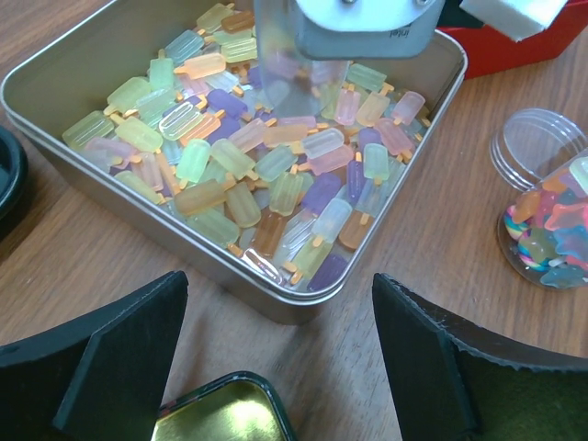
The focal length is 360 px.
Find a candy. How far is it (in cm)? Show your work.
Location: (267, 175)
Edge pixels: (259, 176), (291, 150)
Apparent size = sqrt((291 - 259)^2 + (176 - 150)^2) = 41 px
True size: about 2.7 cm
Distance = focal length * true size / apparent size = 360 * 2.7 / 41 = 23.7 cm
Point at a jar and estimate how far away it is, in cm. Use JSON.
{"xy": [542, 211], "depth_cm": 19.5}
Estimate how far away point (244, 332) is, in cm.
18.6
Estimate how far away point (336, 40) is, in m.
0.092
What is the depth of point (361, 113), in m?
0.241
